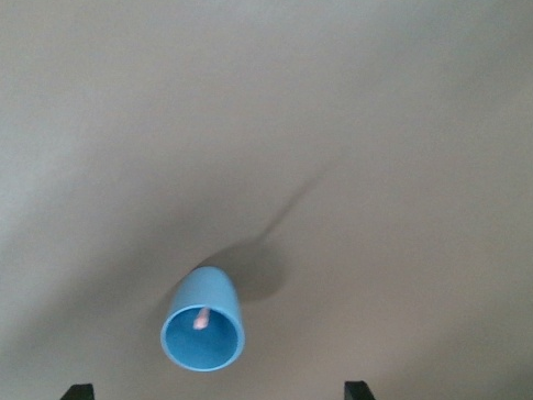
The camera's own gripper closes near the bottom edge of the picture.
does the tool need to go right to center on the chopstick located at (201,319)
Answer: no
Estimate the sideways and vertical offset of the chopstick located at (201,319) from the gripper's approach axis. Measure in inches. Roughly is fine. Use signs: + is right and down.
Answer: -2, 3
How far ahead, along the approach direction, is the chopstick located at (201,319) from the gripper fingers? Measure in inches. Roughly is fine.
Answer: 12
